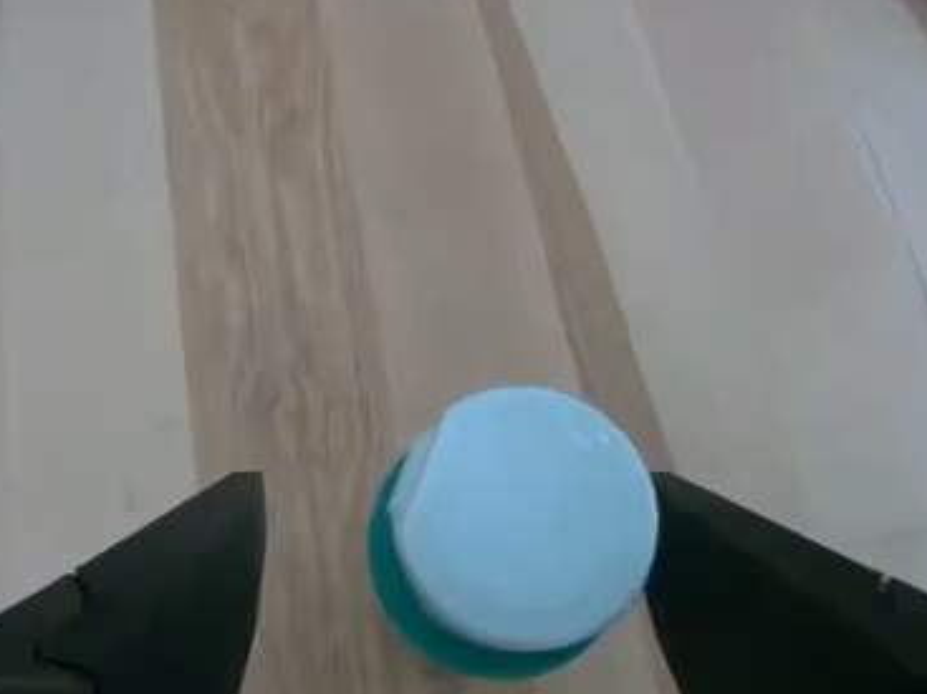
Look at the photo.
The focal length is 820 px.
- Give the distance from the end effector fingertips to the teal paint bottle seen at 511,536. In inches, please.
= 1.1
